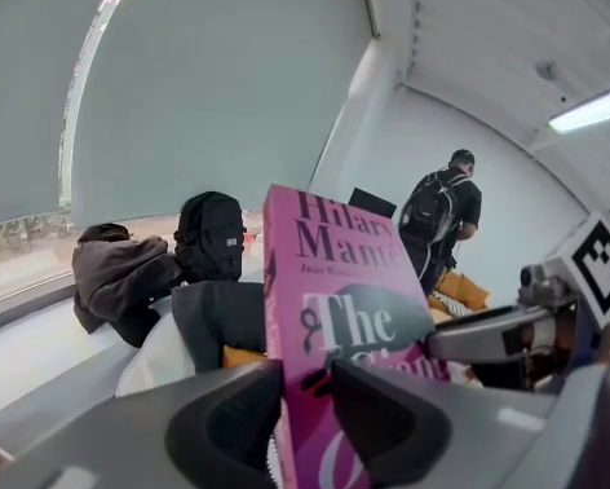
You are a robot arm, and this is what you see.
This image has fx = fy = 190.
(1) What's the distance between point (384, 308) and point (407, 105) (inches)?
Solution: 127.7
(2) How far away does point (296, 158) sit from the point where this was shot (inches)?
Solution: 56.3
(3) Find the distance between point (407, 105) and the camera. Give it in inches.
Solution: 89.1
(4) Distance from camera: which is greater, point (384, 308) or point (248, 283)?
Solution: point (248, 283)
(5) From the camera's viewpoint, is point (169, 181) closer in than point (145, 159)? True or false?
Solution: false
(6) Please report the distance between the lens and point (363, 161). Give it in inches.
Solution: 96.5
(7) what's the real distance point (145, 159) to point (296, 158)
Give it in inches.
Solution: 42.4
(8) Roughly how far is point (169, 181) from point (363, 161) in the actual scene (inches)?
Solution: 93.5
